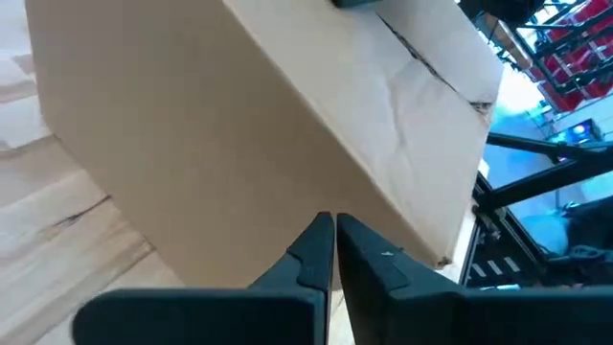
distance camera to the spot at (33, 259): 259 mm.
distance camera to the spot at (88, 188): 303 mm.
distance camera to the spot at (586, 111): 3086 mm.
